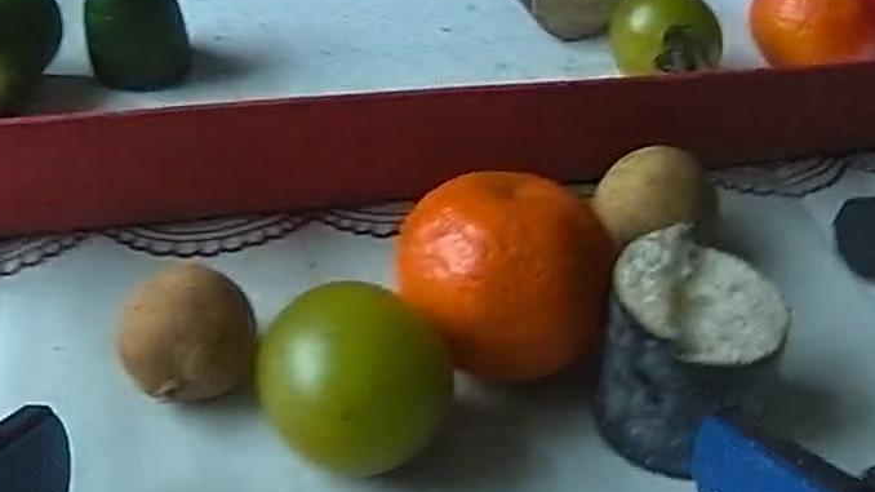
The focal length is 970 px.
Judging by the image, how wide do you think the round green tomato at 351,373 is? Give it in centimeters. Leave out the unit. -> 3.3
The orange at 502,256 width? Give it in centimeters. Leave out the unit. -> 4.0
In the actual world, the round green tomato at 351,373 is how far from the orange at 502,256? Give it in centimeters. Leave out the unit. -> 3.8
